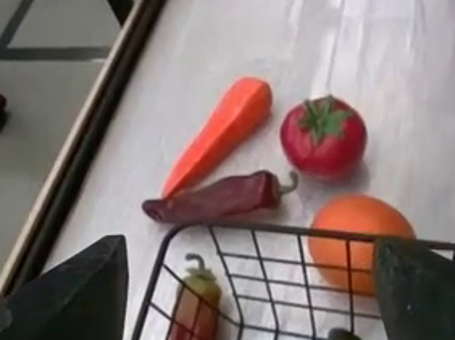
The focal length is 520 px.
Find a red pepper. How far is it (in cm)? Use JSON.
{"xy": [194, 318], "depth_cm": 39.1}
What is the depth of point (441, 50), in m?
0.496
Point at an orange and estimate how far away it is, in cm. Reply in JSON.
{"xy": [355, 213], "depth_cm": 36.2}
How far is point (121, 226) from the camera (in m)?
0.498
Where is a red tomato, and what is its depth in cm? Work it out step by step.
Position in the image: (323, 126)
Edges: (281, 138), (365, 138)
Size in pixels = 365 - 281 = 84 px
Actual size: about 6.7 cm
Depth = focal length * actual size / size in pixels = 520 * 6.7 / 84 = 41.5 cm
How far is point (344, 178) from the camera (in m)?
0.457
